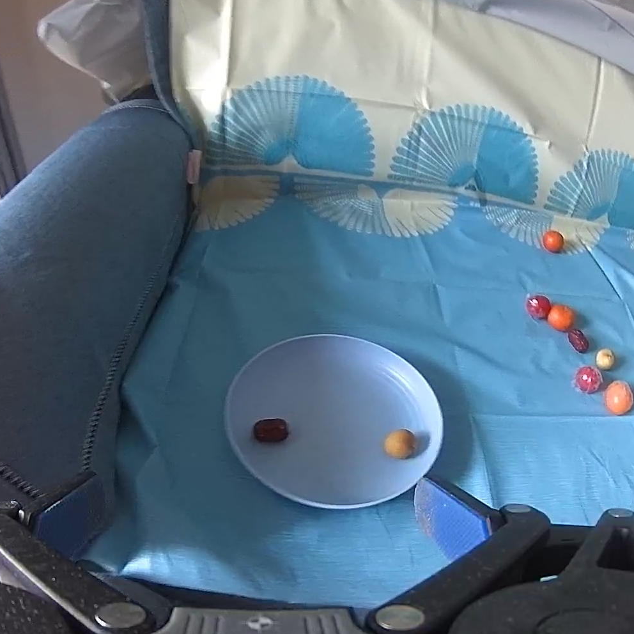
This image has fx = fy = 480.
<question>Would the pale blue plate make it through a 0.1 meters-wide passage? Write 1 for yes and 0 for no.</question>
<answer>0</answer>
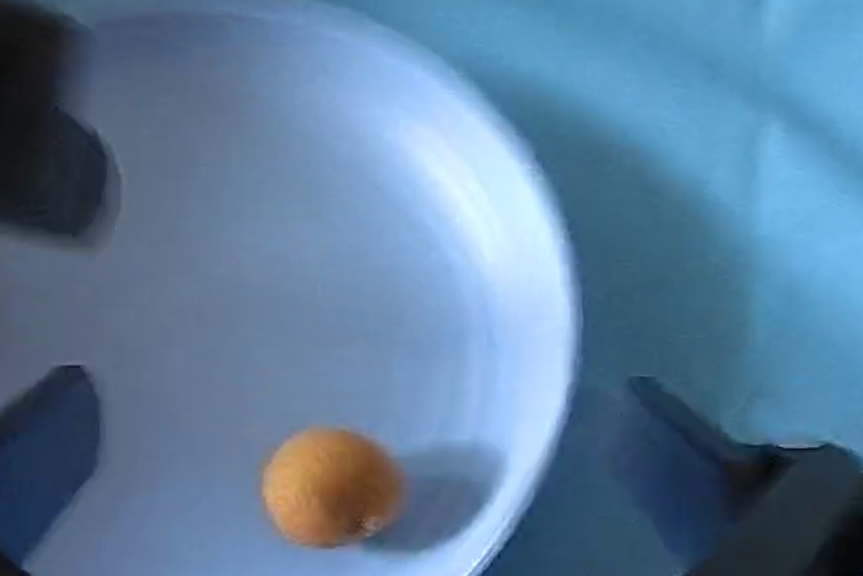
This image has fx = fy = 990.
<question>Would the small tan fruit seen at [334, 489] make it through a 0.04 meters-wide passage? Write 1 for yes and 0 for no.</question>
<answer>1</answer>
